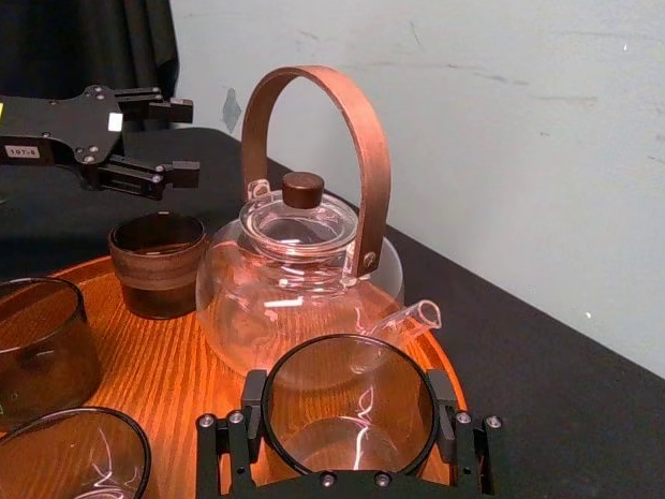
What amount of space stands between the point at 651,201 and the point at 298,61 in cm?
44.6

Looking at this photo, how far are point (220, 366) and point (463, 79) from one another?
12.73 inches

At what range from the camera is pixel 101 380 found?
10.52 inches

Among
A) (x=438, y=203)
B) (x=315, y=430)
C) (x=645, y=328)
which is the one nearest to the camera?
(x=315, y=430)

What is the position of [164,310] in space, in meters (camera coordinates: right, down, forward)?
(-0.127, 0.046, 0.317)

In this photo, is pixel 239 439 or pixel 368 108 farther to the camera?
pixel 368 108

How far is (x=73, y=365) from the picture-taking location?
23.7 cm

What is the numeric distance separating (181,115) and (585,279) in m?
0.363

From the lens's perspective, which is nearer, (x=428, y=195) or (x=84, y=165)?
(x=84, y=165)

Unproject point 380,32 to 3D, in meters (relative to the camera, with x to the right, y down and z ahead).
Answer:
(0.051, -0.230, 0.451)

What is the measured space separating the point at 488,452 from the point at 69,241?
1.389 ft

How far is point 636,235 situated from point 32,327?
16.63 inches

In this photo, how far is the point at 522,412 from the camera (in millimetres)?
275

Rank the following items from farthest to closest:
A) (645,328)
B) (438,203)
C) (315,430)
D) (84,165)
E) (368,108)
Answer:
(438,203), (645,328), (84,165), (368,108), (315,430)

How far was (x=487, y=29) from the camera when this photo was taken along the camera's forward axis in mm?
360

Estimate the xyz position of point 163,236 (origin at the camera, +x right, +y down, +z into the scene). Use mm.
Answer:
(-141, -11, 351)

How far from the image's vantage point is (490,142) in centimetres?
38.3

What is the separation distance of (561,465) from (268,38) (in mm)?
616

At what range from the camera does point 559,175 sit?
0.342 meters

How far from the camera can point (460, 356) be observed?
1.038ft

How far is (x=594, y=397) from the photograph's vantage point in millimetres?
290

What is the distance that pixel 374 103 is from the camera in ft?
1.585

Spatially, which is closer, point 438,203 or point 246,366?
point 246,366
